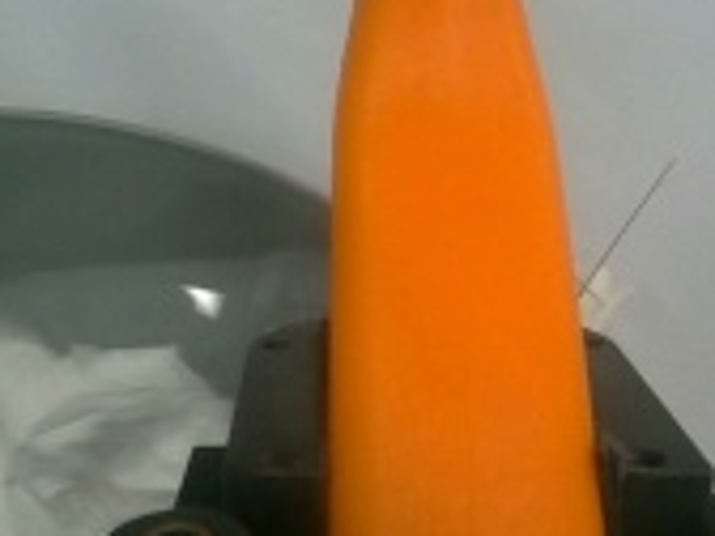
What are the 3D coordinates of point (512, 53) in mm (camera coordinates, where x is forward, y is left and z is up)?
(100, -16, 23)

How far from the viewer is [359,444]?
80 mm

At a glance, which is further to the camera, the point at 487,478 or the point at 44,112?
the point at 44,112

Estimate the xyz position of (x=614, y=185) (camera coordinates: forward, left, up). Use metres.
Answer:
(0.183, -0.050, 0.016)

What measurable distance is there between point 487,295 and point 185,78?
0.143 meters

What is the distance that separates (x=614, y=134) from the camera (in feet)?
0.621

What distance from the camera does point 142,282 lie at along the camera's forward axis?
0.183 m

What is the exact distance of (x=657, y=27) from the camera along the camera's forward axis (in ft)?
0.665

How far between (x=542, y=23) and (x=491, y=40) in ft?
0.376

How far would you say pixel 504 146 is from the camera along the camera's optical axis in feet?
0.307

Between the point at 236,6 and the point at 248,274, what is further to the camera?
the point at 236,6

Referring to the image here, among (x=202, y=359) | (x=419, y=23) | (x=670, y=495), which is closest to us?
(x=670, y=495)

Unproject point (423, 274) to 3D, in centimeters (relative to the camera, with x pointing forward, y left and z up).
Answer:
(8.7, -0.6, -0.1)

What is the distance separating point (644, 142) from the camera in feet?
0.615

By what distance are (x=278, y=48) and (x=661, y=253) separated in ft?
0.316

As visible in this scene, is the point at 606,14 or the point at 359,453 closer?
the point at 359,453

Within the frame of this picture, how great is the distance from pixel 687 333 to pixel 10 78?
16.0 centimetres

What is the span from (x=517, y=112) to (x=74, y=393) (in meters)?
0.109

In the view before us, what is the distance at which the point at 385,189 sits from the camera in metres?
0.092

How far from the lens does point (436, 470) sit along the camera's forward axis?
3.05 inches

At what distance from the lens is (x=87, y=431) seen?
16.6cm

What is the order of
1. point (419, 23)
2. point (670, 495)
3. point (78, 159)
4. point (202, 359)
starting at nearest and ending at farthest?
point (670, 495), point (419, 23), point (202, 359), point (78, 159)

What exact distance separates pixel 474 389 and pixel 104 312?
0.380ft
